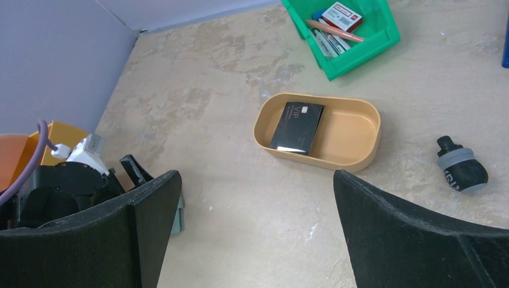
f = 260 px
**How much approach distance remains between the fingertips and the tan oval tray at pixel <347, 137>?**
About 177 mm.

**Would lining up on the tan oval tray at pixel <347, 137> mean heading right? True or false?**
true

